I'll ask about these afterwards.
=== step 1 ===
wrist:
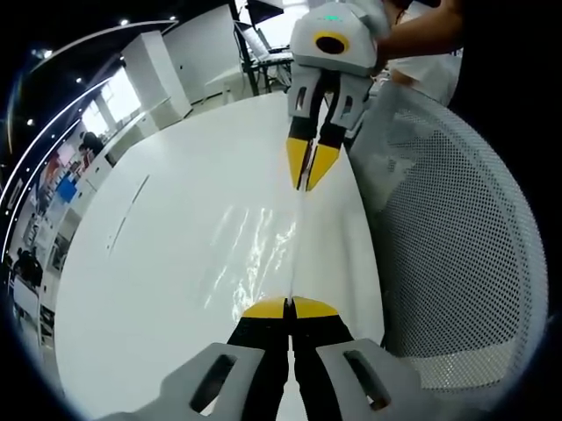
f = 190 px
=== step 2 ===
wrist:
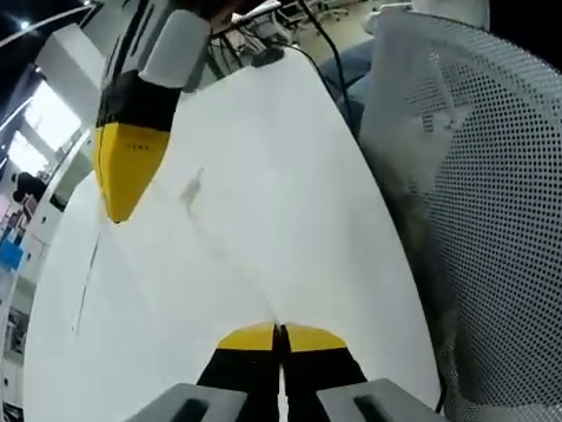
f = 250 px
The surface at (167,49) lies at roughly 74 millimetres from the camera.
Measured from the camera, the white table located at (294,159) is 334 millimetres away.
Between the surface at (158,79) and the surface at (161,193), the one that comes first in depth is the surface at (158,79).
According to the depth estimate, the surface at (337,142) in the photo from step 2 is 316 millimetres from the camera.
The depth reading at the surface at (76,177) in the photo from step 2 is 2219 millimetres.
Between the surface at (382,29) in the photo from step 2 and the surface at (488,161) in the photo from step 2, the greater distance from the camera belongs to the surface at (382,29) in the photo from step 2.
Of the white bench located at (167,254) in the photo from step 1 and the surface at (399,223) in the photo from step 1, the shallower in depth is the surface at (399,223) in the photo from step 1.
